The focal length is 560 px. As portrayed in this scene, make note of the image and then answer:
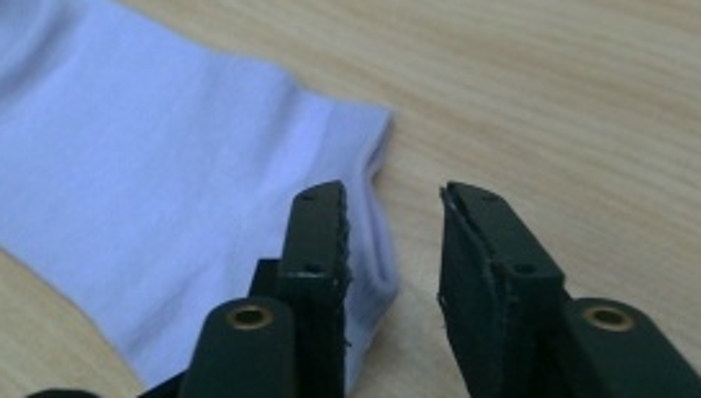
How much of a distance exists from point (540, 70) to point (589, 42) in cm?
1.8

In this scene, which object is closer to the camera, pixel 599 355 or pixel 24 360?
pixel 599 355

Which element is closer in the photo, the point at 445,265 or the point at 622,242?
the point at 445,265

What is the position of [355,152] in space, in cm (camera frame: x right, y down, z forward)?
(0.1, -1.2, 15.0)

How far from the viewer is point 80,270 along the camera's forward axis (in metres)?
0.14

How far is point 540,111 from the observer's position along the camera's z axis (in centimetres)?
15.6

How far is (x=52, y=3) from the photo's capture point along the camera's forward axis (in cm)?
18.1

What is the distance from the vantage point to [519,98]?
0.519 ft

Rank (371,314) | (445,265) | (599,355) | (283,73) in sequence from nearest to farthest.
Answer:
(599,355) → (445,265) → (371,314) → (283,73)

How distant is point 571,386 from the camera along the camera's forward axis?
0.07 meters

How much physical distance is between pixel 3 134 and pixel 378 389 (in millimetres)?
132

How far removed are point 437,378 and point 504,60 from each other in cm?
9.4

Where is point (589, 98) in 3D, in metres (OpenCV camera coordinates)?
(0.067, -0.028, 0.156)

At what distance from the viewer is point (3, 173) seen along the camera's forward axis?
0.16m

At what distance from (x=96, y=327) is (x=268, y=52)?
0.306 ft

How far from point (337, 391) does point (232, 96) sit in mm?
106

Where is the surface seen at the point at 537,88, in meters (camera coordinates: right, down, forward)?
(0.054, -0.032, 0.160)

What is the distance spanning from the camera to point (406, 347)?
0.13 metres

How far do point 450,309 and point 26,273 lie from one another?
11.3cm

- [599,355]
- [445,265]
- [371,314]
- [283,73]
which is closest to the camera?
[599,355]

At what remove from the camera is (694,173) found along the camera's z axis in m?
0.14

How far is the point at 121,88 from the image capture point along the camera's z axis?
17.0cm

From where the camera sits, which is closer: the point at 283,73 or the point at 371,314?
the point at 371,314
